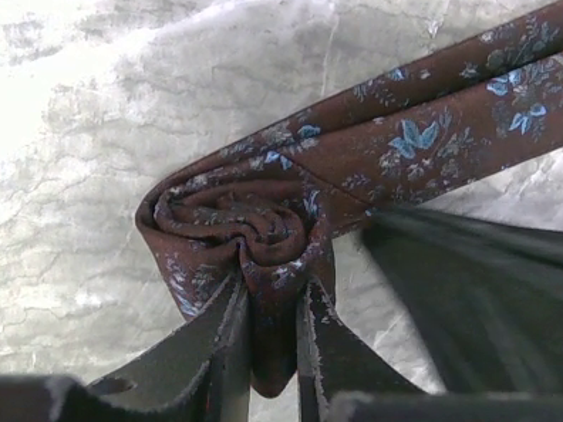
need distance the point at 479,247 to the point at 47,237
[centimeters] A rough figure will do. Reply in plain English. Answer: The direct distance between the point at 479,247 and the point at 47,237 works out to 12cm.
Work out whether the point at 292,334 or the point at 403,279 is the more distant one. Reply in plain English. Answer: Between the point at 403,279 and the point at 292,334, the one that lies farther from the camera is the point at 403,279.
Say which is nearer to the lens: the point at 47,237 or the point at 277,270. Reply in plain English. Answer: From the camera's viewpoint, the closer of the point at 47,237 and the point at 277,270 is the point at 277,270.
